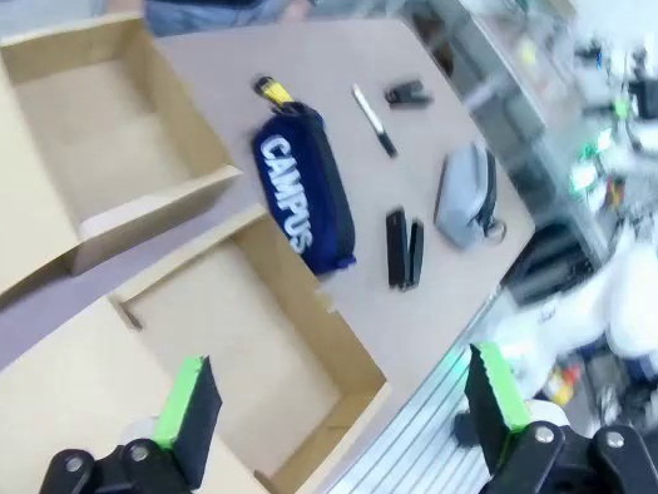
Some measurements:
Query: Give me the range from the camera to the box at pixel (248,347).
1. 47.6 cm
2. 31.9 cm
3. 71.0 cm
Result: 1. 47.6 cm
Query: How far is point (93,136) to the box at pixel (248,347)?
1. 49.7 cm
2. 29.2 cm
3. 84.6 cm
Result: 2. 29.2 cm
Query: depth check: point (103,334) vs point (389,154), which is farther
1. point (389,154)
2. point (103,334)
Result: 1. point (389,154)
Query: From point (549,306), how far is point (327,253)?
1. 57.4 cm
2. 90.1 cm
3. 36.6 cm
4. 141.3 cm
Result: 1. 57.4 cm
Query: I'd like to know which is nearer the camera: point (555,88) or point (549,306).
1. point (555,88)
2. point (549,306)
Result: 2. point (549,306)
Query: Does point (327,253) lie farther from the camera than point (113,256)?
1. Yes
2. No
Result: 1. Yes
